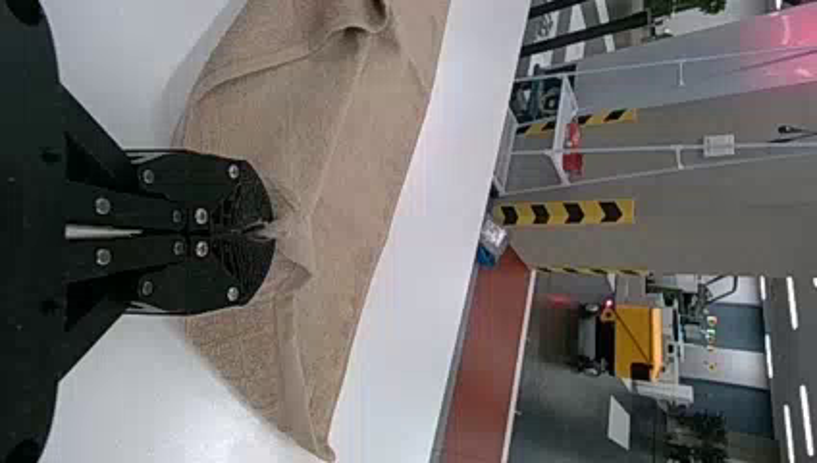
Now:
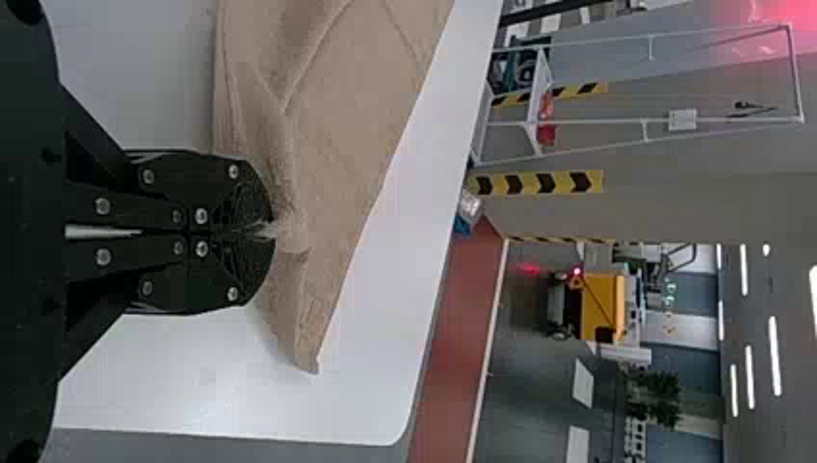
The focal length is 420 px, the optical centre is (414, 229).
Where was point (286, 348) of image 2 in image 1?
[276, 417]
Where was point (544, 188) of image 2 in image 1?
[572, 217]
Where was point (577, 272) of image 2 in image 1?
[608, 304]
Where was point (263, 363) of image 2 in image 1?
[248, 436]
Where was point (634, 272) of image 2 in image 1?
[670, 304]
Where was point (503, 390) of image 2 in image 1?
[533, 428]
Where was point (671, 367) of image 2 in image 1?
[715, 406]
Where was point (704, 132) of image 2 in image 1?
[743, 158]
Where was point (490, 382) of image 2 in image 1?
[518, 421]
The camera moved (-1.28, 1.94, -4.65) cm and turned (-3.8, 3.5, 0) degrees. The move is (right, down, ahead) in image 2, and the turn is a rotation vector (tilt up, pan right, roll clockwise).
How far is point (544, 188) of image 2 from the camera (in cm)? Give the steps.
In image 1: (572, 217)
Lens distortion: small
With the camera's turn undone = (572, 217) rotated by (3.8, -3.5, 0) degrees = (544, 190)
Disparity in y = 190 - 188 = 2 px, too small to triangulate
Depth ≈ 241.0 cm
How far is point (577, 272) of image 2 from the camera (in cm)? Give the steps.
In image 1: (608, 304)
Lens distortion: small
With the camera's turn undone = (608, 304) rotated by (3.8, -3.5, 0) degrees = (576, 274)
Disparity in y = 274 - 272 = 2 px, too small to triangulate
Depth ≈ 458.4 cm
